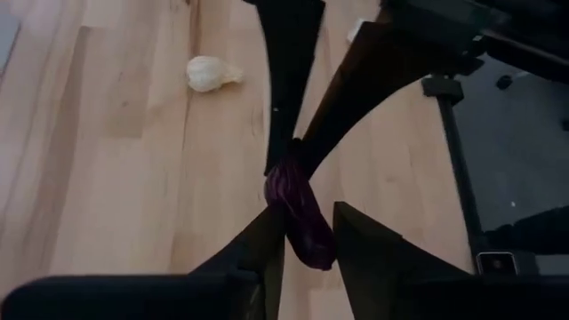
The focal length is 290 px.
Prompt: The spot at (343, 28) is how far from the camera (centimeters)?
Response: approximately 39.4 centimeters

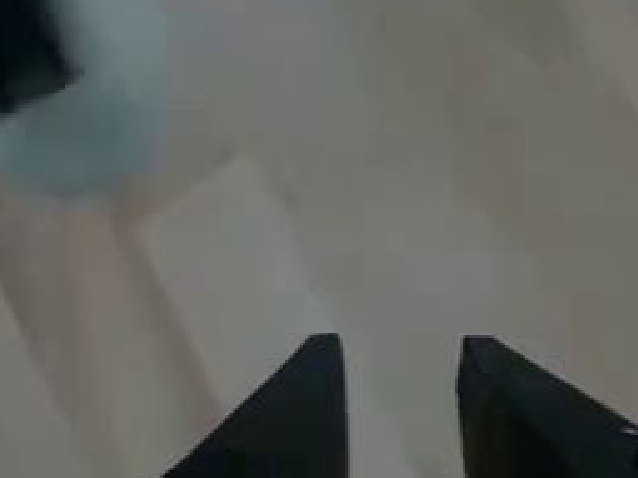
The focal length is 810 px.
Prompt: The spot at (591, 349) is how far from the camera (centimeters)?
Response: approximately 19.7 centimeters

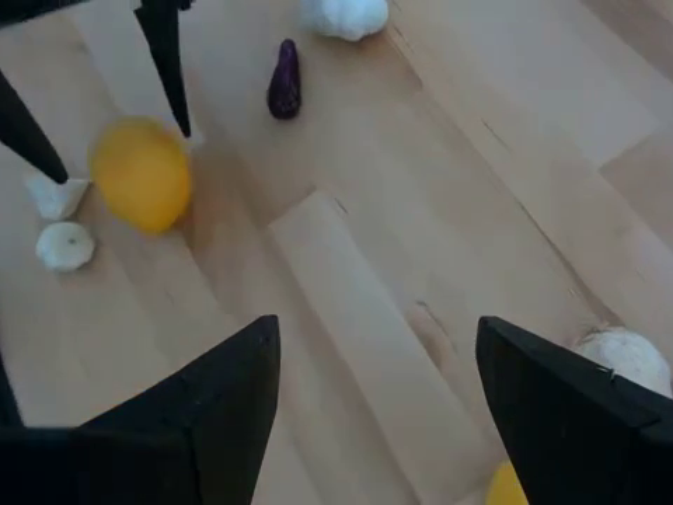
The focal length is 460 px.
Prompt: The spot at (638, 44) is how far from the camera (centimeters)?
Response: approximately 27.1 centimeters

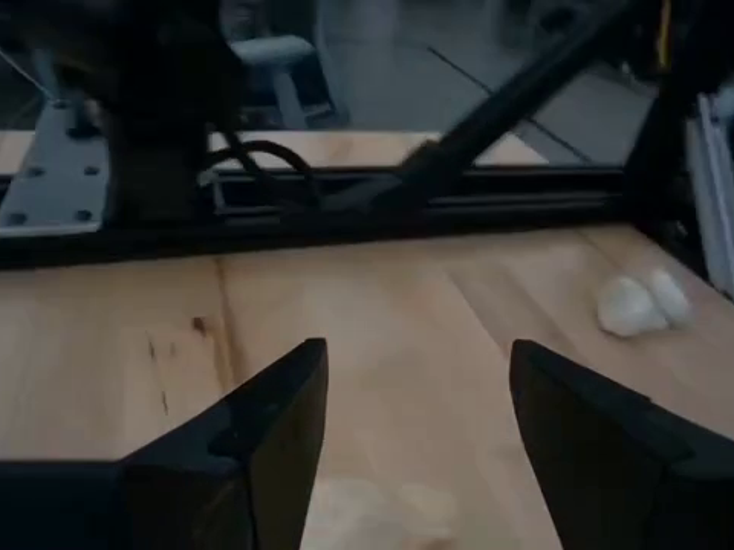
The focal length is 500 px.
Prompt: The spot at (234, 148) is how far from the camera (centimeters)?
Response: approximately 27.9 centimeters

